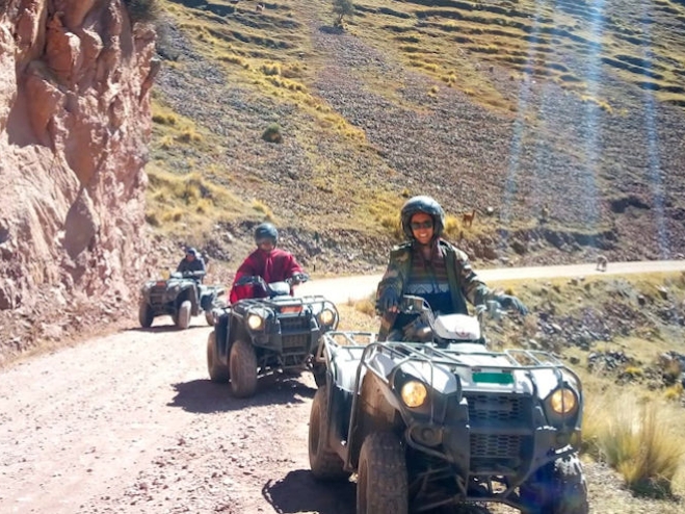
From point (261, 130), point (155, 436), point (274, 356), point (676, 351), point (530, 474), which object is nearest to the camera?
point (530, 474)

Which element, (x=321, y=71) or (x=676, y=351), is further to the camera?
(x=321, y=71)

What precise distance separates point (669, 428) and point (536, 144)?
52.7 m

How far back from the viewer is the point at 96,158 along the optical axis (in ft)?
59.9

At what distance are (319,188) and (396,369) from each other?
37.9 m

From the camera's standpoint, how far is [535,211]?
4726cm

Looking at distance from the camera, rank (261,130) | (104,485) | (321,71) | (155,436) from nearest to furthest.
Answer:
(104,485) < (155,436) < (261,130) < (321,71)

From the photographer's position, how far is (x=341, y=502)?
237 inches

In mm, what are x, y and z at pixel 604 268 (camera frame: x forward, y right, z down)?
(37507, 12382, 565)

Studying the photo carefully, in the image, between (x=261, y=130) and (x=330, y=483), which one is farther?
(x=261, y=130)

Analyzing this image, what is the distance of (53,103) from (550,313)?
19353mm

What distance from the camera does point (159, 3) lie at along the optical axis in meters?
22.4

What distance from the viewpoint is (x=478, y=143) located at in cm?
5617

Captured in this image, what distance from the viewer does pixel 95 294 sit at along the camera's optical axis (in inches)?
684

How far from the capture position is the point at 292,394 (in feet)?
32.3

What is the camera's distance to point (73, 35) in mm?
16761

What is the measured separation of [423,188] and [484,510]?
140 feet

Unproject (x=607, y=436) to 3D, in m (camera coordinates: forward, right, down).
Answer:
(7.55, 2.52, 1.71)

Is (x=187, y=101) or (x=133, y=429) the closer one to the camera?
(x=133, y=429)

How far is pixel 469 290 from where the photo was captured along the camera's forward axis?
6186 mm

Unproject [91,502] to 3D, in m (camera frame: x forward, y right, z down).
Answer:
(5.92, -1.87, 1.82)

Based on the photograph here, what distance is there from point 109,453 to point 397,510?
141 inches

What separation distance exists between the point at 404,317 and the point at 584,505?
195 centimetres
